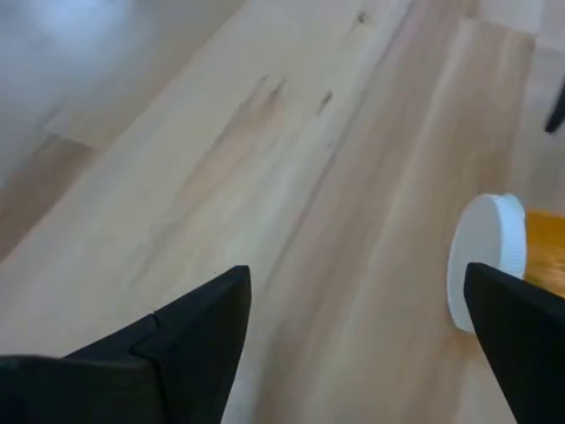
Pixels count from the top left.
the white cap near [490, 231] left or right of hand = Right
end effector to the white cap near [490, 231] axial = 1.3 cm
